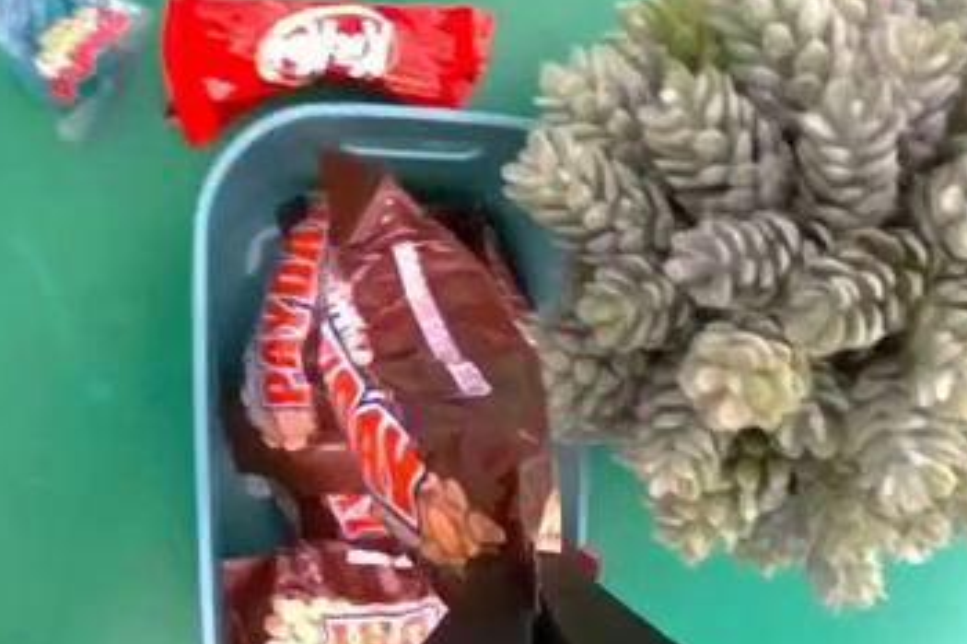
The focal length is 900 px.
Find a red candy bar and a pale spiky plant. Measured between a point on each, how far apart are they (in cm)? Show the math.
Red candy bar: at (252, 45), depth ≈ 21.9 cm
Pale spiky plant: at (824, 169), depth ≈ 15.6 cm
Difference in the image plane ≈ 12.3 cm
Depth difference = 21.9 − 15.6 = 6.3 cm
Straight-line distance = √(difference in the image plane² + depth difference²) = √(12.3² + 6.3²) = 13.8 cm
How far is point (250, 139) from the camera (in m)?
0.184
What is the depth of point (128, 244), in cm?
23.6
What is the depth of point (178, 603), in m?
0.251
